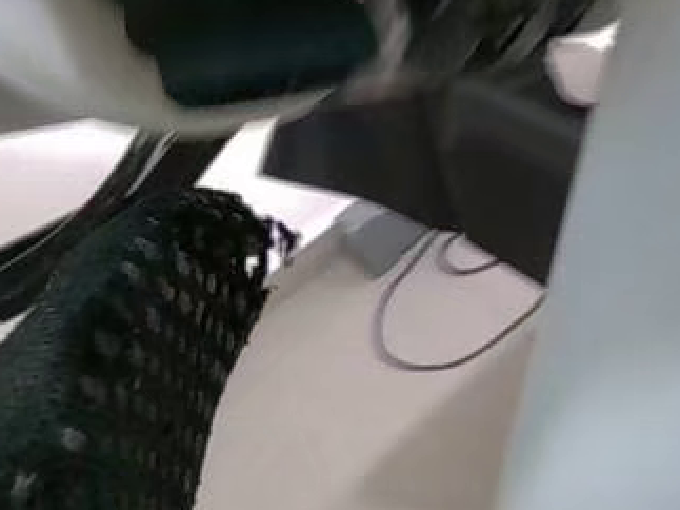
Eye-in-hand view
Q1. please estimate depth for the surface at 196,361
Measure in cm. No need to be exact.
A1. around 8 cm

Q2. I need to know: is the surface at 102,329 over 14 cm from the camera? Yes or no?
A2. no

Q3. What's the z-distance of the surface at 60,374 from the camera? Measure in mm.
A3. around 67 mm

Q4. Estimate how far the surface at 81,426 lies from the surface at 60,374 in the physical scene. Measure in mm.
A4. around 4 mm

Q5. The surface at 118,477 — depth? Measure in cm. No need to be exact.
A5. around 7 cm

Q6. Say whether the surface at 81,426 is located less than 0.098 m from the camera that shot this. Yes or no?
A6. yes

